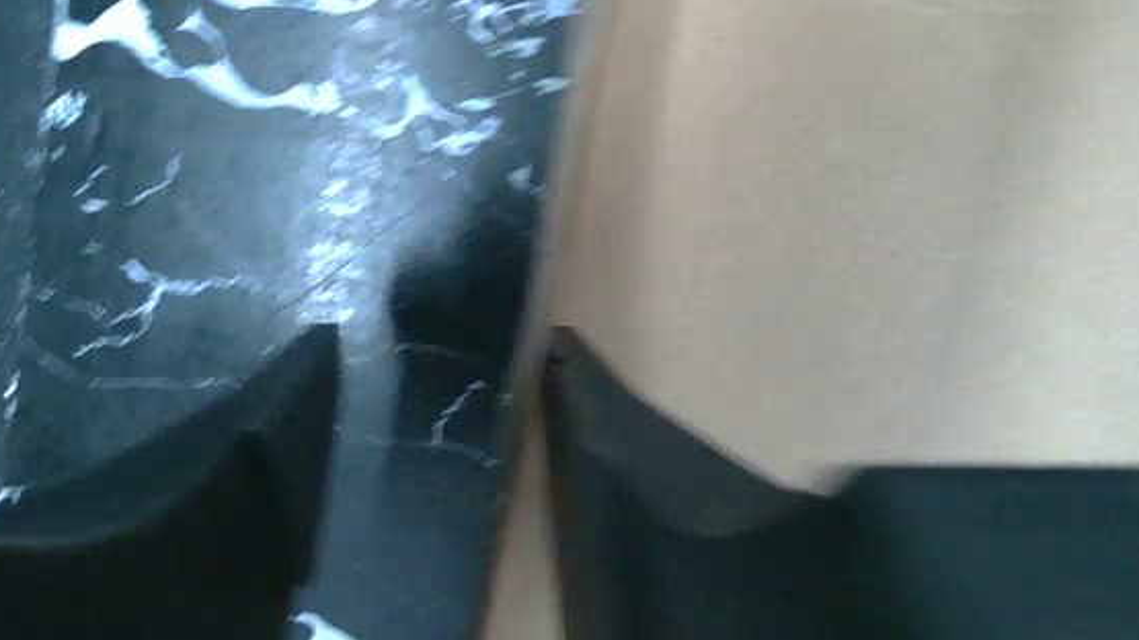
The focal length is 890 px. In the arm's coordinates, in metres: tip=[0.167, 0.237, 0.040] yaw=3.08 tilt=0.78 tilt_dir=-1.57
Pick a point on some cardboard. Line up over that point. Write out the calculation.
Cardboard: at (955, 234)
Spot straight below the gripper: (449, 315)
Error right in the image: about 0.094 m
Error up in the image: about 0.017 m
Image right, in the arm's axes = (cos(yaw), sin(yaw)) = (cos(3.08), sin(3.08)) = (-0.998, 0.062)
Image up, in the arm's axes = (-sin(yaw), cos(yaw)) = (-0.062, -0.998)
Move = error right * image right + error up * image up = 0.094 * (-0.998, 0.062) + 0.017 * (-0.062, -0.998) = (-0.095, -0.011) m
Target = tip + move = (0.167, 0.237) + (-0.095, -0.011) = (0.072, 0.226) m
Distance to move = sqrt((-0.095)^2 + (-0.011)^2) = 0.096 m
Lined up before moving (within 0.02 m)? 0.096 >= 0.02, so no
